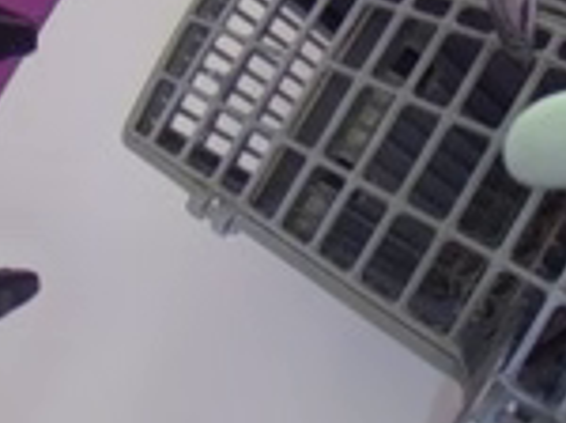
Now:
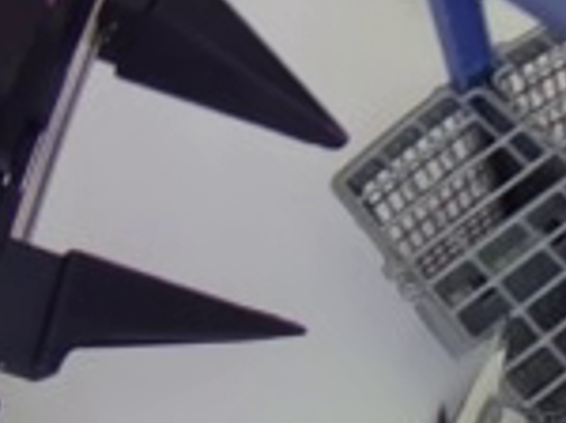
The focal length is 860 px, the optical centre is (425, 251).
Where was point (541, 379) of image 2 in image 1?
[417, 265]
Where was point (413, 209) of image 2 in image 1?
[238, 129]
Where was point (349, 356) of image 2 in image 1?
[298, 343]
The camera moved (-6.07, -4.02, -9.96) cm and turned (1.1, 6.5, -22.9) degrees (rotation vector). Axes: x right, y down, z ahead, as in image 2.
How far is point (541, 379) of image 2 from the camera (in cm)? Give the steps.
In image 1: (417, 265)
Lens distortion: small
Corrected for the turn = (417, 265) rotated by (-1.1, -6.5, 22.9) degrees = (313, 258)
Disparity in x = 313 − 541 = -228 px
Pixels from centre = 313 − 425 = -112 px
Depth = (focal length × move right − pixels from centre × move ahead) / disparity = (860 × (-6.07) − (-112) × (-9.96)) / (-228) = (-5220.2 − 1115.52) / (-228) = -6335.72 / (-228) = 27.8 cm
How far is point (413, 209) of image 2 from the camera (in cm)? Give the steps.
In image 1: (238, 129)
Lens distortion: too large to triangulate
Depth by eye ≈ 32.9 cm
